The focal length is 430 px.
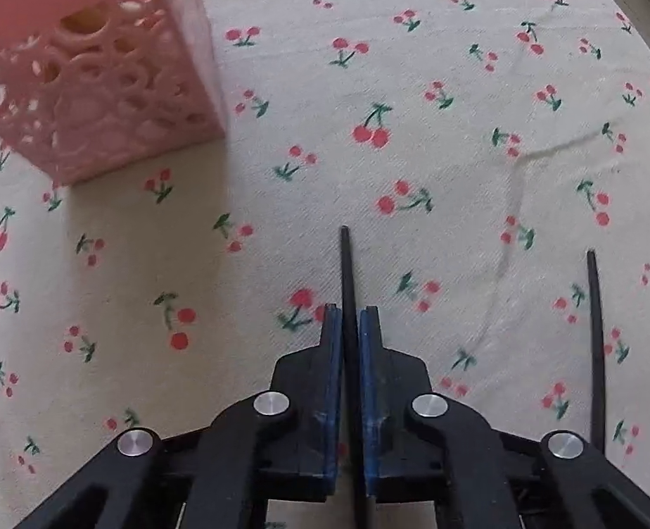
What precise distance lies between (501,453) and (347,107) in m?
0.121

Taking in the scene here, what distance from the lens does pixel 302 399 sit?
8.8cm

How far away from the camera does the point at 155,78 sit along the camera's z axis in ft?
0.344

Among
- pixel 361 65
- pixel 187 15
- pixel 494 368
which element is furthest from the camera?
pixel 361 65

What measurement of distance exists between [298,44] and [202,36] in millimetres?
42

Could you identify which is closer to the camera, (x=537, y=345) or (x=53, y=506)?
(x=53, y=506)

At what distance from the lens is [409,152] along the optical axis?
14.1cm

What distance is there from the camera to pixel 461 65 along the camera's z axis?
14.9 cm

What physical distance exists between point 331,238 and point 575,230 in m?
0.085

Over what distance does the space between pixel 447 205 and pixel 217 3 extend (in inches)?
5.11

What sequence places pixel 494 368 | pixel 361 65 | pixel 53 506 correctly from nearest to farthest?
pixel 53 506
pixel 494 368
pixel 361 65

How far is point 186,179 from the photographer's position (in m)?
0.141

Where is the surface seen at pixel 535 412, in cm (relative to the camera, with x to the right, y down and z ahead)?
(6.6, 4.9, 12.1)

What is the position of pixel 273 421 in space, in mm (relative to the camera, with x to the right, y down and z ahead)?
(-10, 29, 77)

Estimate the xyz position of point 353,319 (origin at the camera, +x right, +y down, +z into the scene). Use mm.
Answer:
(8, 16, 128)

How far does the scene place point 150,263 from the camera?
0.135m

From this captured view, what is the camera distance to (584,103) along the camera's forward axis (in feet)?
0.478

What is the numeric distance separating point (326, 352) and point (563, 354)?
3.17 inches

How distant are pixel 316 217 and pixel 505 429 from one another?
0.296ft

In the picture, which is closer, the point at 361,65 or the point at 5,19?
the point at 5,19

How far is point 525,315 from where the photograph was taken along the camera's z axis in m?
0.128

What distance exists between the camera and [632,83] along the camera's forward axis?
0.149 meters

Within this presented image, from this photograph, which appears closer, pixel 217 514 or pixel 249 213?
pixel 217 514
